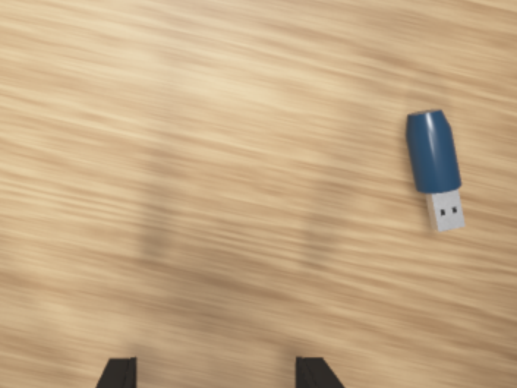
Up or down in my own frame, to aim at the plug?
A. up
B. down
A

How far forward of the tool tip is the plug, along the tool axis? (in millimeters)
11 mm.

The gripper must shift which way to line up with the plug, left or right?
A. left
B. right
B

